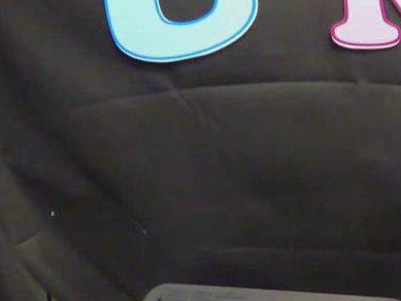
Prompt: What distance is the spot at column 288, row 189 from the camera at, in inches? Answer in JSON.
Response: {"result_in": 24.2}

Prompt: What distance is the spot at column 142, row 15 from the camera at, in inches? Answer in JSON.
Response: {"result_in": 23.2}

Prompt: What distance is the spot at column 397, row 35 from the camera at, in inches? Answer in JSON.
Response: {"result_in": 18.0}

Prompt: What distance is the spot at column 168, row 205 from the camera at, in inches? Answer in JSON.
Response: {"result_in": 28.3}

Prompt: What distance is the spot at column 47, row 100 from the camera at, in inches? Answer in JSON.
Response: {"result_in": 28.5}

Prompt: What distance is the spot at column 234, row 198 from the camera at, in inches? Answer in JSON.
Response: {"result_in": 25.9}

